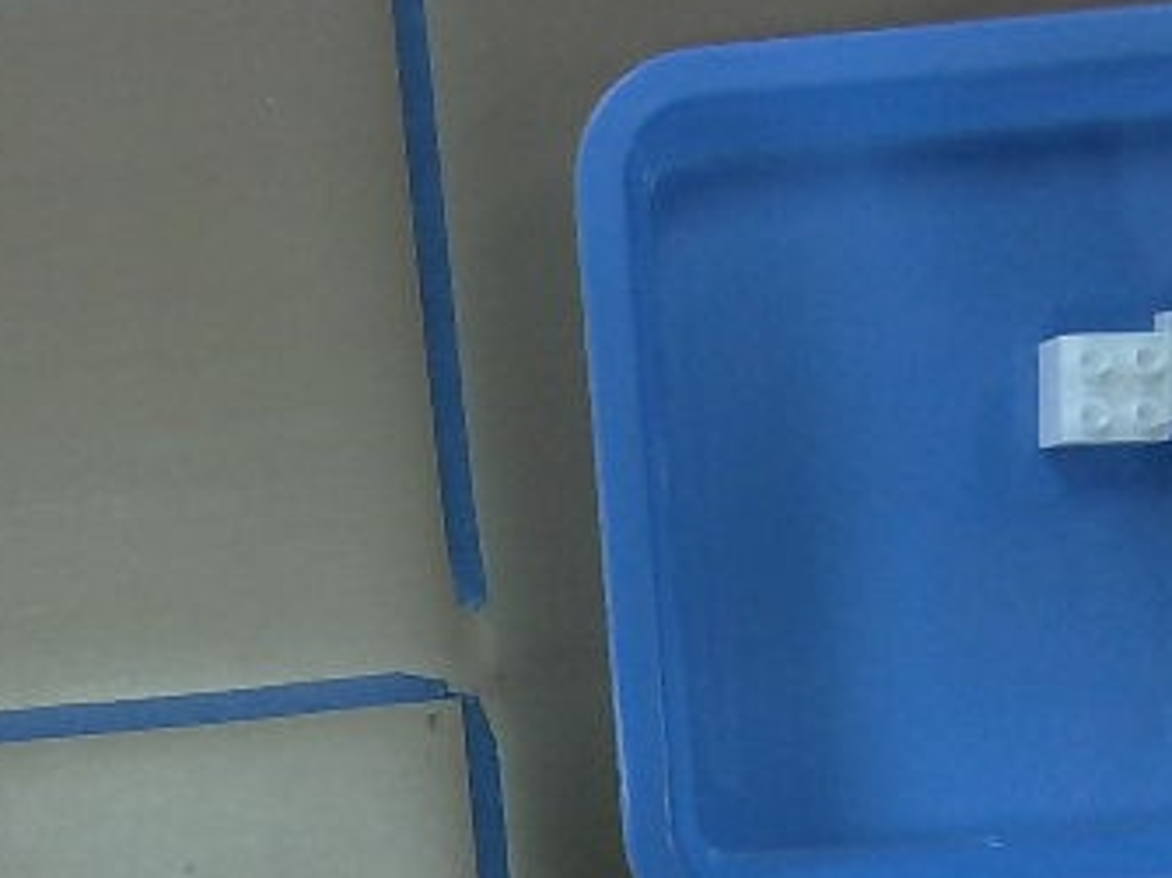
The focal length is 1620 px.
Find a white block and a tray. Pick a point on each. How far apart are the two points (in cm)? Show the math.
White block: pixel (1103, 383), depth: about 47.6 cm
Tray: pixel (963, 683), depth: about 50.2 cm
Gap across the image: about 9.5 cm
Depth gap = 50.2 - 47.6 = 2.6 cm
Distance = sqrt(gap across the image^2 + depth gap^2) = sqrt(9.5^2 + 2.6^2) = 9.8 cm
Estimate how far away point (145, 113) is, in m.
0.507
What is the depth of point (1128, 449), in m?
0.496
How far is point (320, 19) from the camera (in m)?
0.503
